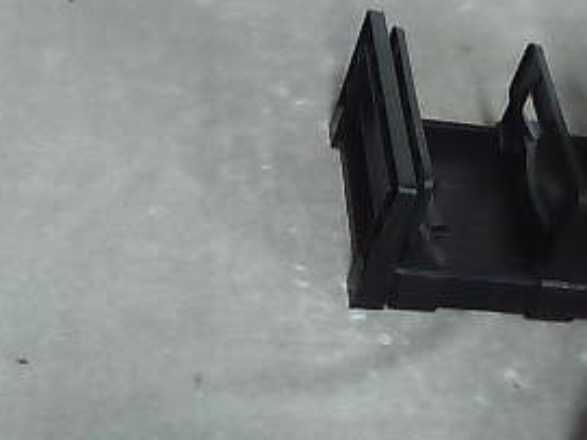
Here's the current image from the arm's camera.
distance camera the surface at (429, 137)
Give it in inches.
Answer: 20.6 inches
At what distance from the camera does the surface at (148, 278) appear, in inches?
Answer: 17.3 inches
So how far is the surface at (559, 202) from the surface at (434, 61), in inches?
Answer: 6.1 inches
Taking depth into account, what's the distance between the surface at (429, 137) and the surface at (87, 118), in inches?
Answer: 7.0 inches
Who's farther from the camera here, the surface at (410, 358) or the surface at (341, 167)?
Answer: The surface at (341, 167)
